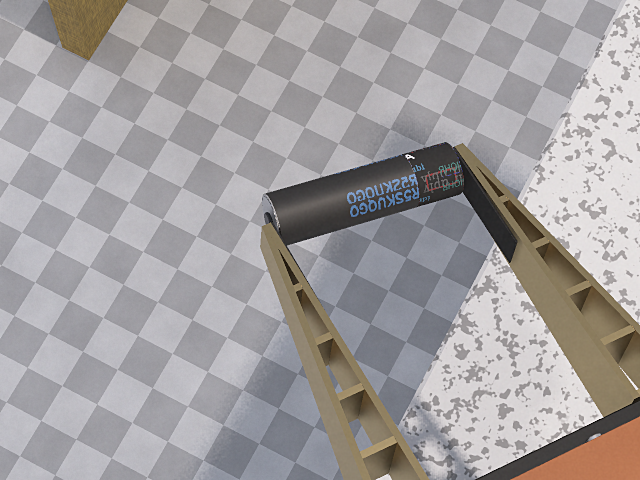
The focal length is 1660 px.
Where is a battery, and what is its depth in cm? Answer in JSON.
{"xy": [364, 193], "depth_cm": 53.7}
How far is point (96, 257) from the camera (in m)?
1.596
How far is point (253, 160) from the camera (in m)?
1.632
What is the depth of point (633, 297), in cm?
67.2
